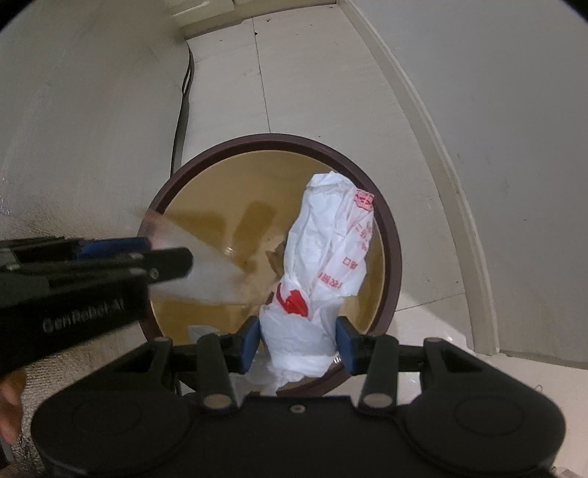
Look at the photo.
### From the camera, how far is the baseboard seen at (422,121)?
454 millimetres

### From the camera, how far is the spot at pixel (307,167)?
253 millimetres

### From the camera, how far is the spot at pixel (104,73)?
285 millimetres

### From the camera, how far is the white plastic bag seen at (326,242)?
131 millimetres

### From the camera, how far is the spot at pixel (348,141)?
509 millimetres

### From the camera, how far is the spot at pixel (111,109)?
317 millimetres

### Find which of the spot at pixel (426,67) and the spot at pixel (516,296) lies farther from the camera.
the spot at pixel (426,67)

